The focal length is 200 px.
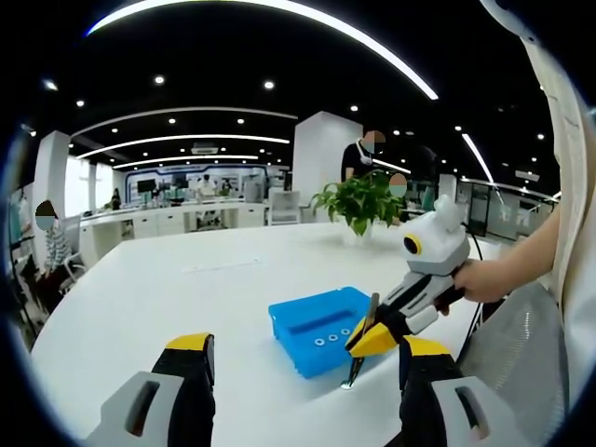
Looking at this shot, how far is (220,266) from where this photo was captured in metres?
0.551

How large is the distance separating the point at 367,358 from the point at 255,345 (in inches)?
6.70

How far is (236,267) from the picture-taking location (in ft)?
1.829

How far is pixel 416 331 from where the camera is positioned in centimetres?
16.2

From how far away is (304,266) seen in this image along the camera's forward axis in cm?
59.4

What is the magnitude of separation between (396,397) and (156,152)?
21.427 feet

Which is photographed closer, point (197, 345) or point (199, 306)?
point (197, 345)

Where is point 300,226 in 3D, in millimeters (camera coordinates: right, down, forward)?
(-53, -105, 1231)

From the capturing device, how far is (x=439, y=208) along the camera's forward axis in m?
0.172

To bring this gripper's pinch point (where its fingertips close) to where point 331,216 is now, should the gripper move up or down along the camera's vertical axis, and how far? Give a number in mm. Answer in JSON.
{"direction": "up", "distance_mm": 178}

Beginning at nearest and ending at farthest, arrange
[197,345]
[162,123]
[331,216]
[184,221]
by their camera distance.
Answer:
1. [197,345]
2. [331,216]
3. [184,221]
4. [162,123]

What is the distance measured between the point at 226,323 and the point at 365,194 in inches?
25.14

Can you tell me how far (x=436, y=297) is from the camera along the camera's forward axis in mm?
161

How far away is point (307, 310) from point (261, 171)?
5393mm

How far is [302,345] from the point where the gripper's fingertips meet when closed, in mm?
182

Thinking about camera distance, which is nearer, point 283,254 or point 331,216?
point 283,254

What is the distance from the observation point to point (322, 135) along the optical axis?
2982mm

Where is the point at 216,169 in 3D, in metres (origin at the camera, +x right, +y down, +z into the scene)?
(-2.542, -2.052, 4.709)

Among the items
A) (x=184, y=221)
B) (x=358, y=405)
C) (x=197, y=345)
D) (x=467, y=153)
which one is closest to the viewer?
(x=197, y=345)

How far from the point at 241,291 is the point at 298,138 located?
389.0cm

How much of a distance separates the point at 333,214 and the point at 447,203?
0.686m

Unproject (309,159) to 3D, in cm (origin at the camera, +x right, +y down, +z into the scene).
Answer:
(1.5, -150.6, 330.9)

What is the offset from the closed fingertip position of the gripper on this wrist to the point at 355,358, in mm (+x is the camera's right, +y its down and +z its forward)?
(48, 70, 72)

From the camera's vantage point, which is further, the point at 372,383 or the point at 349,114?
the point at 349,114

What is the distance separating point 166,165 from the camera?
4.203 meters

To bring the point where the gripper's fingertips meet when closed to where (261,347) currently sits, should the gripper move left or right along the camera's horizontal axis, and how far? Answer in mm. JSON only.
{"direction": "left", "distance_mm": 76}

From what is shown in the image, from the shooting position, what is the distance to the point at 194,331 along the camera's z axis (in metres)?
0.270
